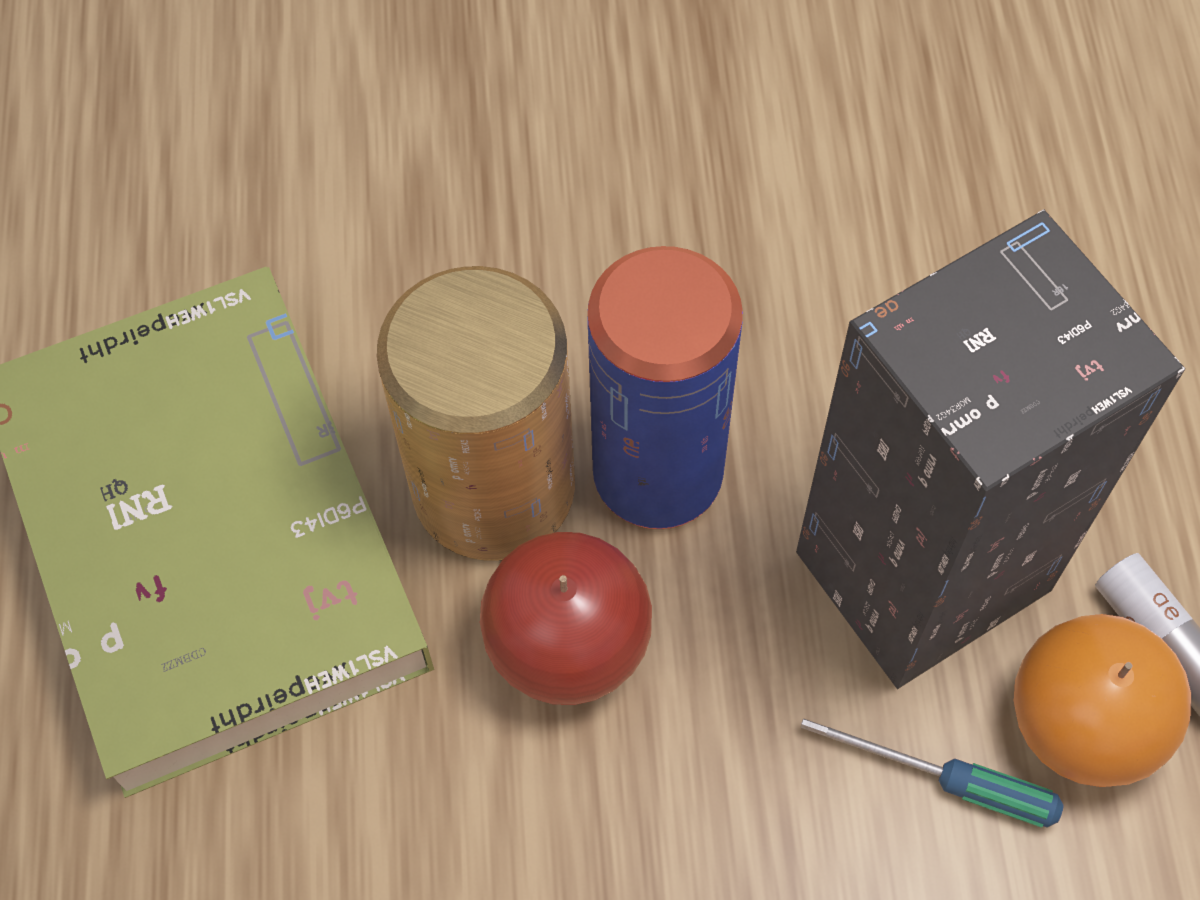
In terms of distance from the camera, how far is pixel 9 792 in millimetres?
666

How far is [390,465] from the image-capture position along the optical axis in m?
0.724

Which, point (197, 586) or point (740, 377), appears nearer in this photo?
point (197, 586)

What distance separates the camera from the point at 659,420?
0.619 meters

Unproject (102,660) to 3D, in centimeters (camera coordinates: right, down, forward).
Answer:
(-18.6, 7.9, 66.0)

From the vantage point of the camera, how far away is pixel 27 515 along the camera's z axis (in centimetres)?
68.6

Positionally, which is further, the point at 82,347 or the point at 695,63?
the point at 695,63

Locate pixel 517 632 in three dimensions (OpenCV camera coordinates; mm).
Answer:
(-30, 66, 636)

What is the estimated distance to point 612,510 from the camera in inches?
27.88

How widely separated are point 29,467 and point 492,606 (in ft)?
0.649

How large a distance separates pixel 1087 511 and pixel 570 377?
227 mm

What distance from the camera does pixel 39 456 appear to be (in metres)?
0.697

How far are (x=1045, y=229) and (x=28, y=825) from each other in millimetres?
424

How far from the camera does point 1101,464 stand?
569 mm

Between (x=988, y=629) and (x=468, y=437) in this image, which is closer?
(x=468, y=437)

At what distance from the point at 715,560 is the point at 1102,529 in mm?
156

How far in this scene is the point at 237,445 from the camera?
0.698 m
